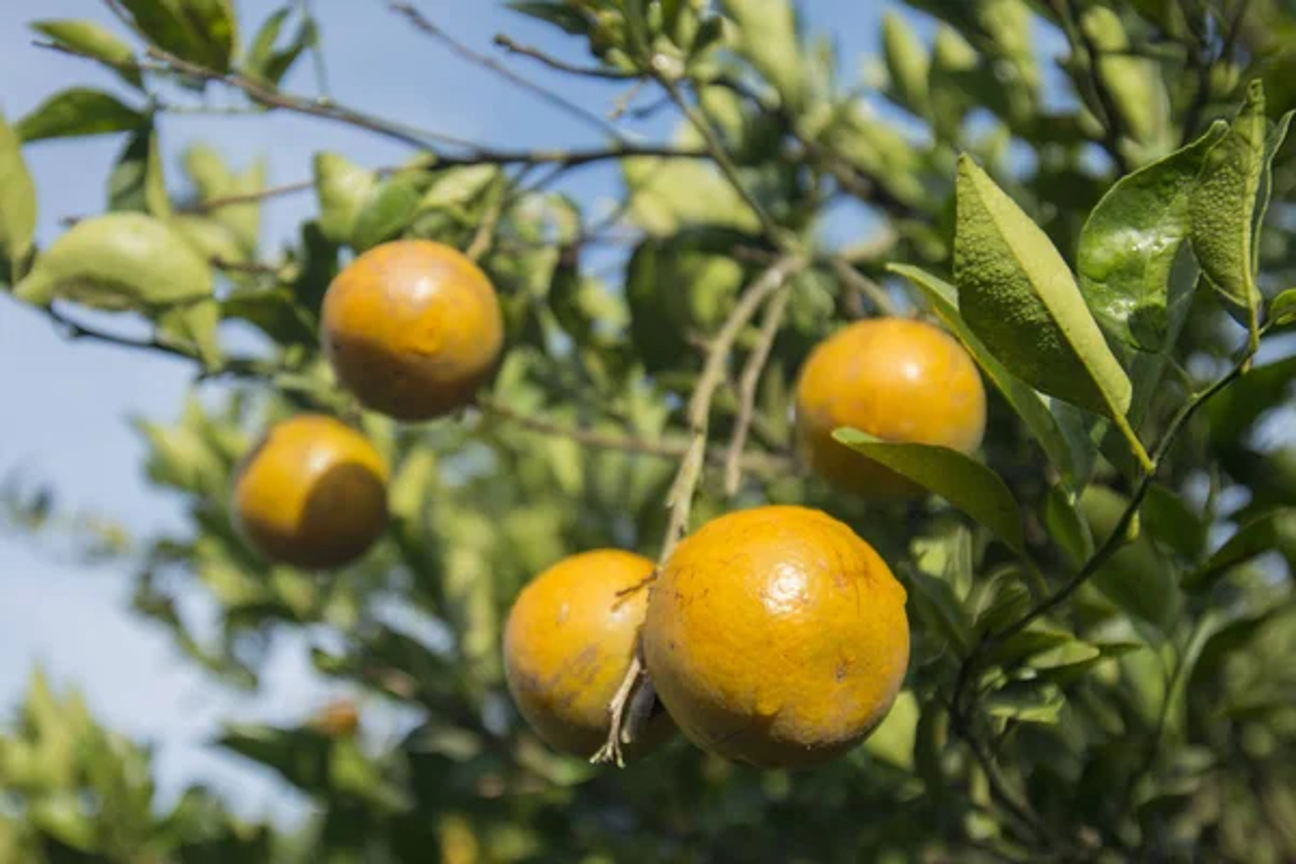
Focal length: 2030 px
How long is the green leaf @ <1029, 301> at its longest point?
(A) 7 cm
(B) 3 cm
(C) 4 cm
(A)
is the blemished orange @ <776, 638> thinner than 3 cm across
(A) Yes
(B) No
(B)
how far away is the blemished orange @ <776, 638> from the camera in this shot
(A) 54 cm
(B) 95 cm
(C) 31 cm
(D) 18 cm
(A)
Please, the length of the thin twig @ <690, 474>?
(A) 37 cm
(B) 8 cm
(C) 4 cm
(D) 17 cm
(D)
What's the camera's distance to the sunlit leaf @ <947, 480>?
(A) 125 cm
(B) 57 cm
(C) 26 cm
(B)
